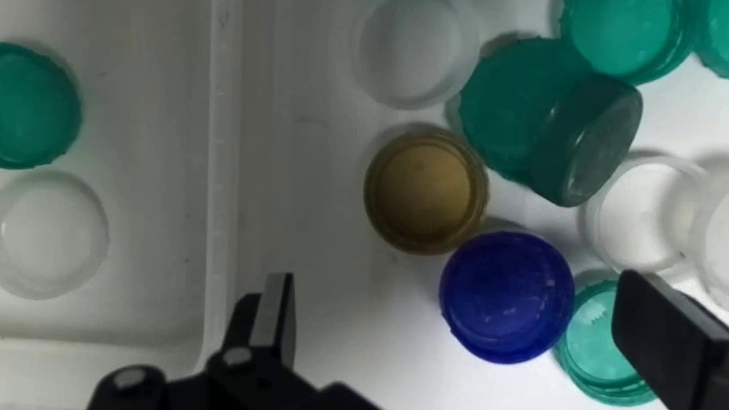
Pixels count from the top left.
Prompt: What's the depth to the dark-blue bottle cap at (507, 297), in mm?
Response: 202 mm

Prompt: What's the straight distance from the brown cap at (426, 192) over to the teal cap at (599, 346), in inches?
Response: 3.0 in

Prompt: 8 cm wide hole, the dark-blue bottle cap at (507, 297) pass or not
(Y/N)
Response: Y

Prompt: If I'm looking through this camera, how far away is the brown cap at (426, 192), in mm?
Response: 207 mm

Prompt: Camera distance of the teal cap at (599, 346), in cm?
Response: 21.0 cm

